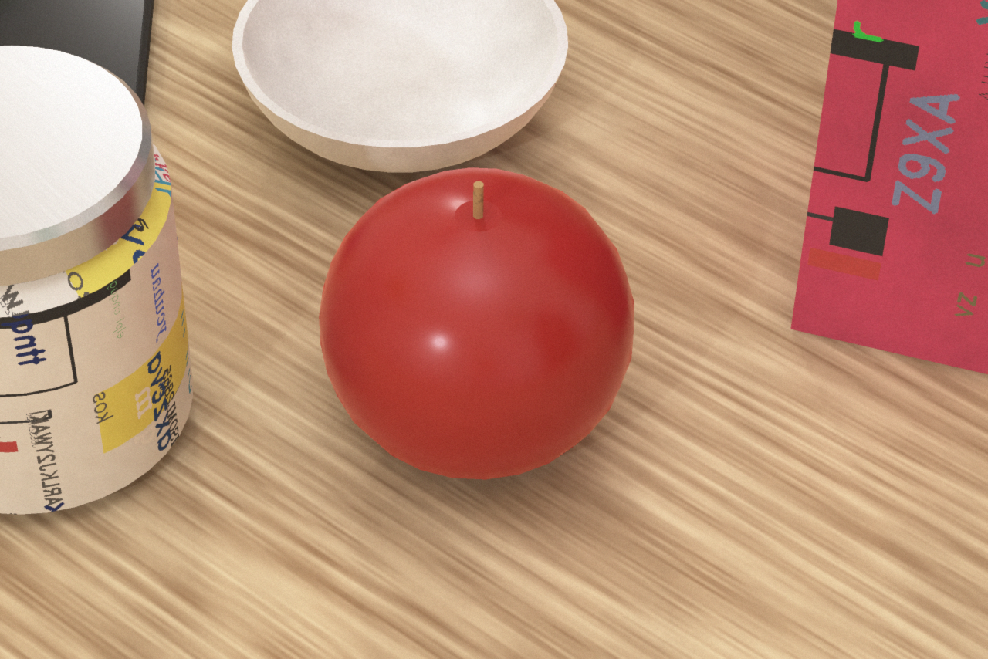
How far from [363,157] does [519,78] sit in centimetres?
7.0

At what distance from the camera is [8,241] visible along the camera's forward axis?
21.44 inches

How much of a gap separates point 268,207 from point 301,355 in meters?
0.061

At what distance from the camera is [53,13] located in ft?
2.446

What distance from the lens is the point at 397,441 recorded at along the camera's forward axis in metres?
0.592

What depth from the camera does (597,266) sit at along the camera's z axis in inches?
23.15

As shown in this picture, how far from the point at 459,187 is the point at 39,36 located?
20.3cm

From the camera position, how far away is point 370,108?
28.41 inches

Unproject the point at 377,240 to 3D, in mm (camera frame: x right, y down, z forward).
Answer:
(-29, -22, 587)

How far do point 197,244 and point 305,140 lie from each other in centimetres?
4.3

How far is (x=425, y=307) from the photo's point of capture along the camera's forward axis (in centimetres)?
57.3

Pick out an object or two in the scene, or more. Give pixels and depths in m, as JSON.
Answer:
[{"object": "bowl", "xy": [400, 75], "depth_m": 0.733}]

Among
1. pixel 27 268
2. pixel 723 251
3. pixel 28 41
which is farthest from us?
pixel 28 41

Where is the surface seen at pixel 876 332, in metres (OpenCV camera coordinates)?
(0.105, 0.001, 0.652)

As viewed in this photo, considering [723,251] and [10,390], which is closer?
[10,390]

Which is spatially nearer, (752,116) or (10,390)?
(10,390)

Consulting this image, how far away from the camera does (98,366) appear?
0.577 metres

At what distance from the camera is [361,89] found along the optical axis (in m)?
0.728
